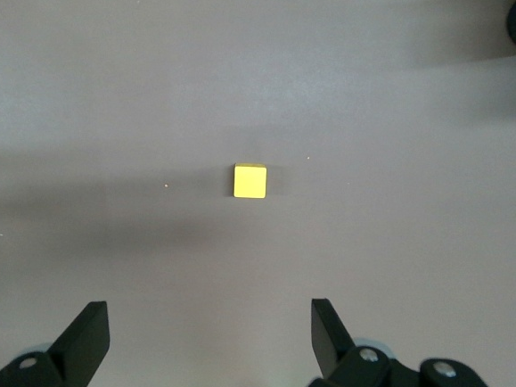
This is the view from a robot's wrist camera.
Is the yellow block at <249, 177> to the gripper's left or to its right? Right.
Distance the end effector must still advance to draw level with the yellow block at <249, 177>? 383 millimetres.
